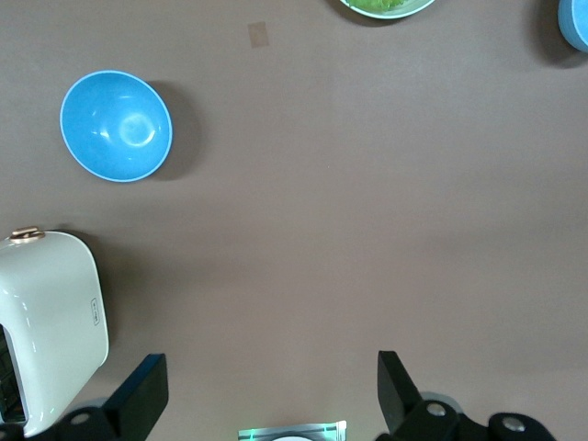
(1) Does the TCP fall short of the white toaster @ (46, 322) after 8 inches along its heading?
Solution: yes
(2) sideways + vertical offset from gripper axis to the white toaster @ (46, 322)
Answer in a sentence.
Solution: The sideways and vertical offset from the gripper's axis to the white toaster @ (46, 322) is 291 millimetres left and 77 millimetres down.
